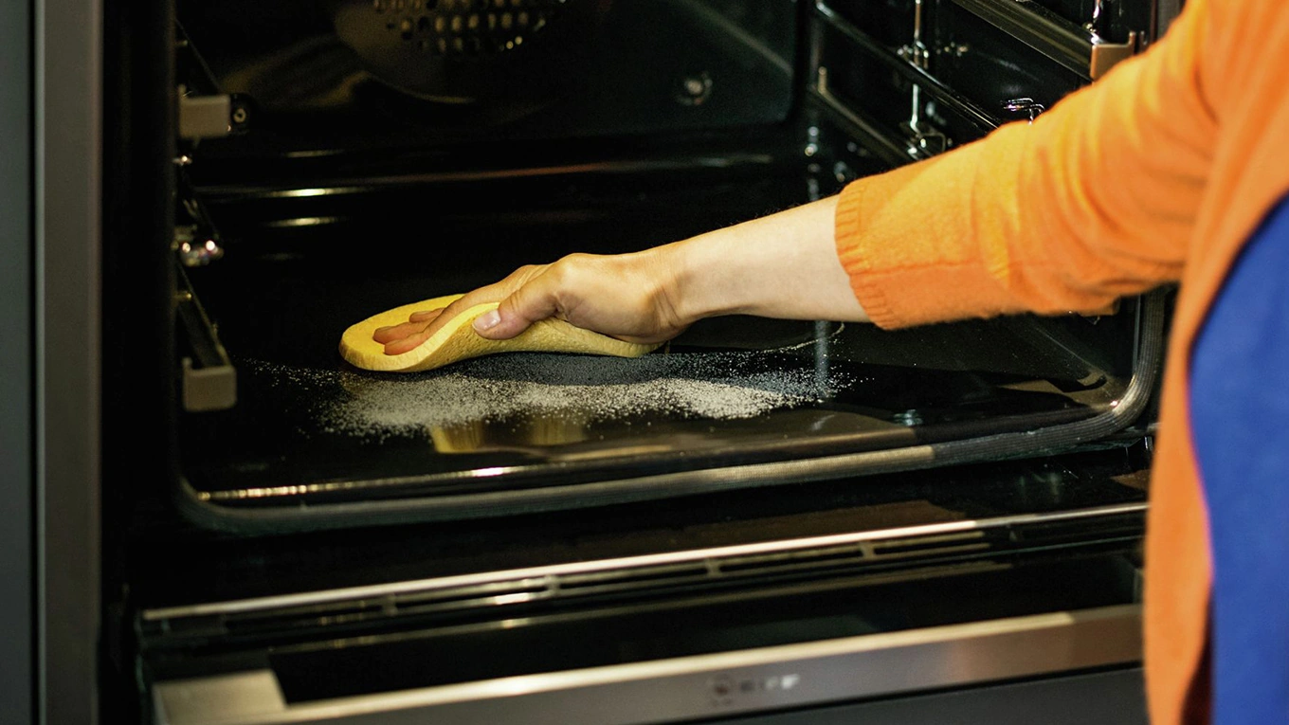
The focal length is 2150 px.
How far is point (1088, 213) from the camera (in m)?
0.978
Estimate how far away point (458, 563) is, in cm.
105.5
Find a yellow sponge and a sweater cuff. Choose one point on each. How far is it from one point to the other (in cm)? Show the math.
Yellow sponge: at (469, 341), depth ≈ 121.6 cm
Sweater cuff: at (856, 256), depth ≈ 107.8 cm
Gap across the image ≈ 20.9 cm
Depth gap = 121.6 - 107.8 = 13.8 cm
Distance = sqrt(gap across the image^2 + depth gap^2) = sqrt(20.9^2 + 13.8^2) = 25.0 cm
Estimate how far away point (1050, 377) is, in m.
1.205
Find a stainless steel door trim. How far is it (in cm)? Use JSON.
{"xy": [622, 565], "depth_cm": 105.7}
